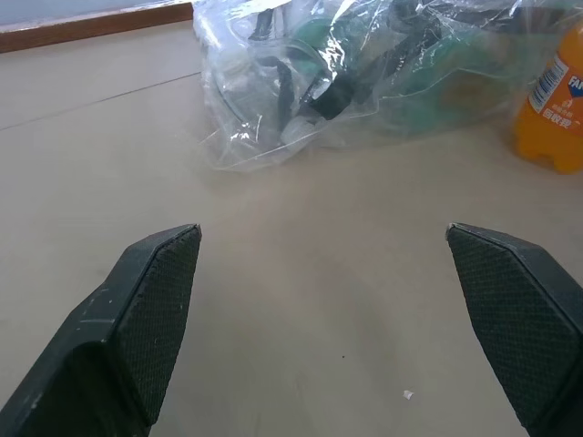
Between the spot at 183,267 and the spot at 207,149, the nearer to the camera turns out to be the spot at 183,267.
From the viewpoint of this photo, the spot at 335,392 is 12 centimetres away.
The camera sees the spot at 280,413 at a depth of 12 centimetres.
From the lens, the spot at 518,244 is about 8 centimetres away.
